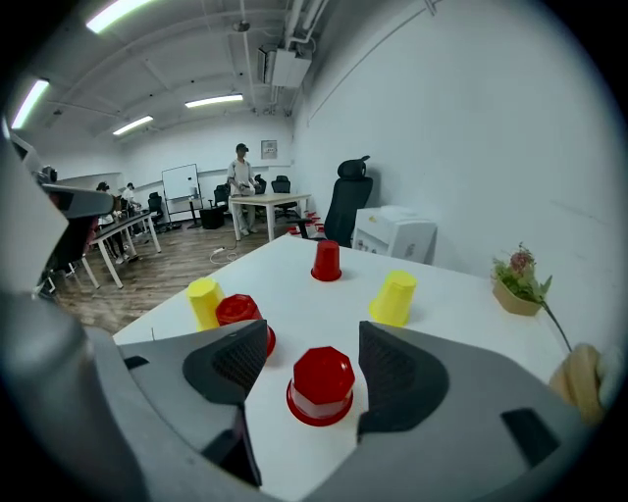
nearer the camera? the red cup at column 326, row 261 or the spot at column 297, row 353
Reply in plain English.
Closer: the spot at column 297, row 353
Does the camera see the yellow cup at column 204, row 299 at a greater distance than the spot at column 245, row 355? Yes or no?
Yes
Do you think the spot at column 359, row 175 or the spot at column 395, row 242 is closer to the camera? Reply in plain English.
The spot at column 395, row 242 is the nearer one.
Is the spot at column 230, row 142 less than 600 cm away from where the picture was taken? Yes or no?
Yes
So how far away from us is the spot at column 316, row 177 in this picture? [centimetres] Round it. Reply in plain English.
I'd estimate 225 cm.
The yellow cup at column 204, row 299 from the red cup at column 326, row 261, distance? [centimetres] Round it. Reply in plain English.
That's roughly 23 cm.
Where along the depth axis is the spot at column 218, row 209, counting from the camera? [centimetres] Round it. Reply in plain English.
The camera is 330 cm from the spot at column 218, row 209.
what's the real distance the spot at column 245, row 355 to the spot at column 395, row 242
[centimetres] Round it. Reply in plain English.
It's about 62 cm.
